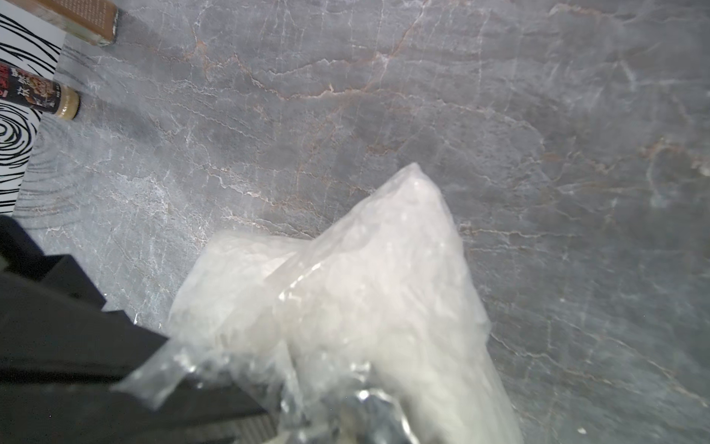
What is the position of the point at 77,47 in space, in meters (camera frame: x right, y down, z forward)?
(-0.357, -0.209, 0.312)

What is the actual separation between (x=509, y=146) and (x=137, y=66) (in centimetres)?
36.0

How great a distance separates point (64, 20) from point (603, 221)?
47.4 cm

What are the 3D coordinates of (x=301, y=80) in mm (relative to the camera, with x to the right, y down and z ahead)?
(-40, -98, 188)

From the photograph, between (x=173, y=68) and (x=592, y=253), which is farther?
(x=173, y=68)

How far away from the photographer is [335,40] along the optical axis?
0.588ft

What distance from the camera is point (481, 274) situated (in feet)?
0.47

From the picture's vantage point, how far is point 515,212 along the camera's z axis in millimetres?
137

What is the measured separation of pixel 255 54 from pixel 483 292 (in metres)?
0.23

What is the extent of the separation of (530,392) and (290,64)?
24.5 cm

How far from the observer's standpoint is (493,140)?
14.2 centimetres

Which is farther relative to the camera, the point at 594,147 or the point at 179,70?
the point at 179,70

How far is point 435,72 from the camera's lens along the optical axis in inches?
6.08

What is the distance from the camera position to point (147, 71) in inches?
10.11

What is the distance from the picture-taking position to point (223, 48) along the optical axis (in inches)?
8.59

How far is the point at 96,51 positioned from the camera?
29.5cm

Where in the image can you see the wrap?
(382, 310)

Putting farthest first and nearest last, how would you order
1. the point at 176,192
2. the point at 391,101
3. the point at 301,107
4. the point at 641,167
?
1. the point at 176,192
2. the point at 301,107
3. the point at 391,101
4. the point at 641,167
